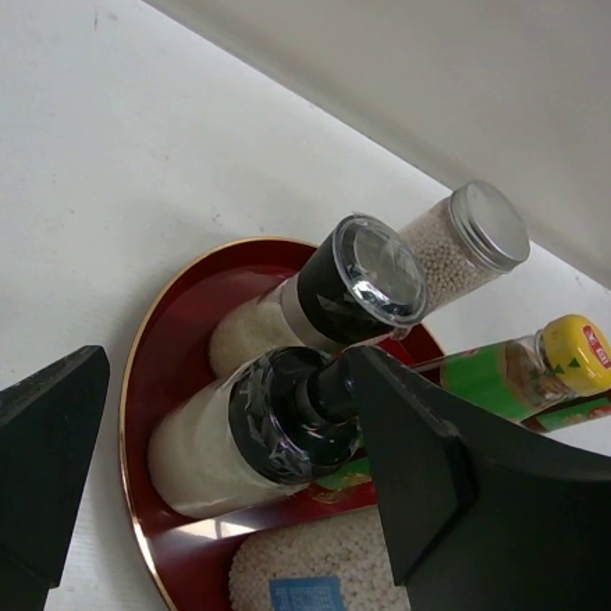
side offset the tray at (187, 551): Left by 0.026 m
